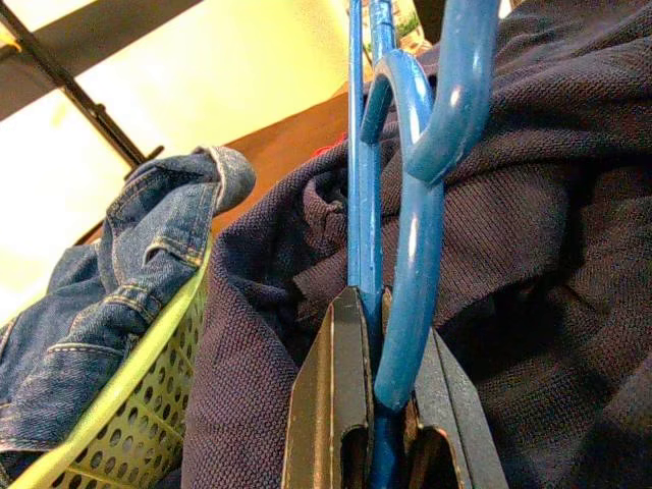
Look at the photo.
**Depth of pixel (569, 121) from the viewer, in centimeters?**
about 12 centimeters

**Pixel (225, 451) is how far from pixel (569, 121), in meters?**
about 0.13 meters

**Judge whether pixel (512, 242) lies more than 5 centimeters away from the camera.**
yes

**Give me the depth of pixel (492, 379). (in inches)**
about 5 inches

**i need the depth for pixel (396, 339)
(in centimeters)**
about 6 centimeters

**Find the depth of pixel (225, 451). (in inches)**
about 4 inches

